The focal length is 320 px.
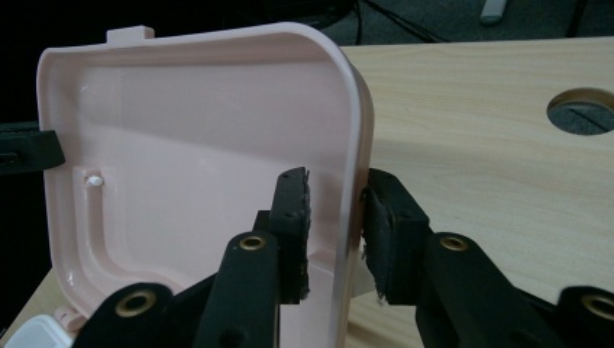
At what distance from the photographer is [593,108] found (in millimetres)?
266

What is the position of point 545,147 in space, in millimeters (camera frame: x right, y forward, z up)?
(195, 255, 22)

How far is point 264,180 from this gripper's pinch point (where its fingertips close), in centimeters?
4.5

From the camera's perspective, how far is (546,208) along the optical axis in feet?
0.765

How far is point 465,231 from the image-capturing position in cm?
24.7

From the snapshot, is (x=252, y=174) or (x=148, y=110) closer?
(x=252, y=174)

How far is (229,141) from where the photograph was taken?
16.2 centimetres

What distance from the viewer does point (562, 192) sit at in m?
0.234

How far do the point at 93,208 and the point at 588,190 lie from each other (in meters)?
0.347

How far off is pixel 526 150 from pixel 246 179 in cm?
23.7

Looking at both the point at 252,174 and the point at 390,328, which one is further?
the point at 390,328

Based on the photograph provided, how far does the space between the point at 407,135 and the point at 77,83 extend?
0.273 meters

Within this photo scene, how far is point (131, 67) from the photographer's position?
0.627 feet

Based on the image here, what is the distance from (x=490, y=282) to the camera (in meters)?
0.058

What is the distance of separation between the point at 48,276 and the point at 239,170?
0.455 metres

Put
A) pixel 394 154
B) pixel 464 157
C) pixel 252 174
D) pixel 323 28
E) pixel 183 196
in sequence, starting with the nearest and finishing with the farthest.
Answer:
1. pixel 252 174
2. pixel 183 196
3. pixel 464 157
4. pixel 394 154
5. pixel 323 28

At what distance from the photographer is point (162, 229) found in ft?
0.628

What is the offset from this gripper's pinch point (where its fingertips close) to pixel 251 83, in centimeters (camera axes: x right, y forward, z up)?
(-3.4, 3.2, 4.8)

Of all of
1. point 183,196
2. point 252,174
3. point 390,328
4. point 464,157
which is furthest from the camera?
point 464,157

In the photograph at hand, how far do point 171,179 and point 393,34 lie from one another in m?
1.408

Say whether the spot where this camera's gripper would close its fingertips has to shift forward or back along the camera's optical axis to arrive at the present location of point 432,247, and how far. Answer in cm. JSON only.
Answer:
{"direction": "back", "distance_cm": 4.4}

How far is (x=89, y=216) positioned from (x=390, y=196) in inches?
8.08

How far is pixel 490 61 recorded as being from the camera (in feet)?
1.043

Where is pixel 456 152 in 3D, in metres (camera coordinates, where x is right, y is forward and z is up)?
(0.136, 0.283, 0.019)

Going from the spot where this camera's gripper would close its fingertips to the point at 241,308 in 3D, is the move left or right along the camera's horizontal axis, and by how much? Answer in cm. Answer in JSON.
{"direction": "left", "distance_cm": 2.0}

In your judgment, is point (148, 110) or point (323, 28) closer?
point (148, 110)

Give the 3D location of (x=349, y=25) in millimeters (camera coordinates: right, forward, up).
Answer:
(211, 1532, 723)
